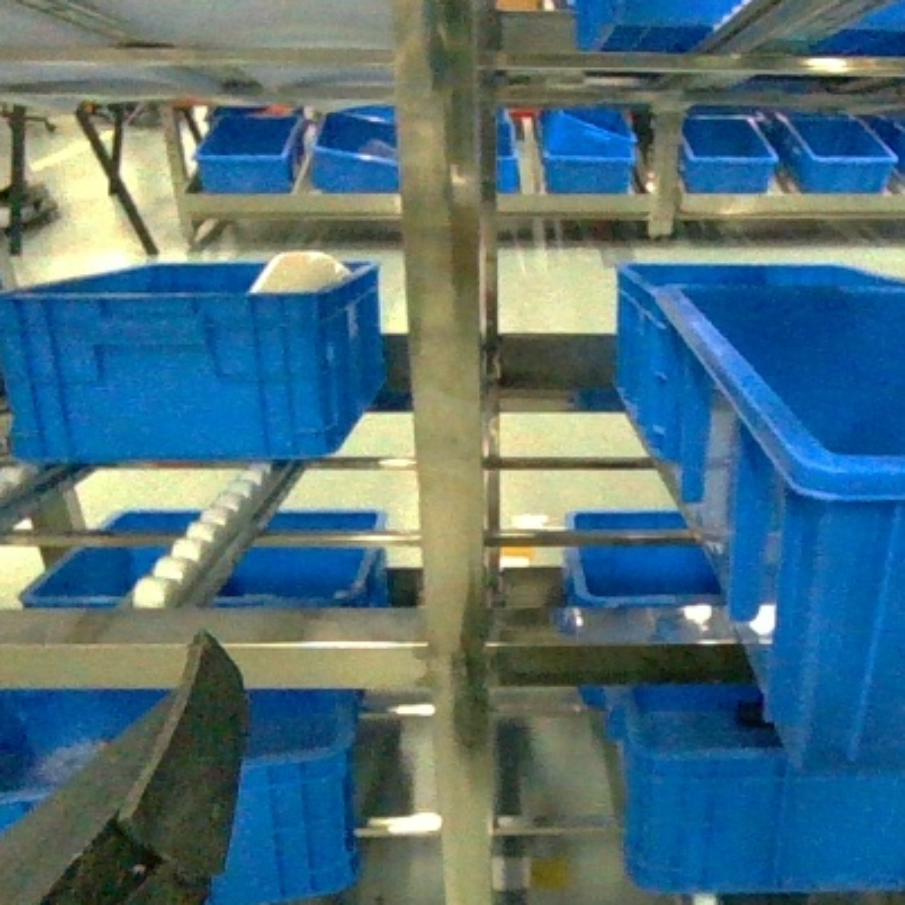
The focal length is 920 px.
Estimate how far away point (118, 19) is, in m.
0.505
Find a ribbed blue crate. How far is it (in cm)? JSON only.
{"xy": [154, 361], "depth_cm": 85.8}
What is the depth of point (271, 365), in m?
0.868
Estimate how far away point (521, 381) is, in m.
1.299
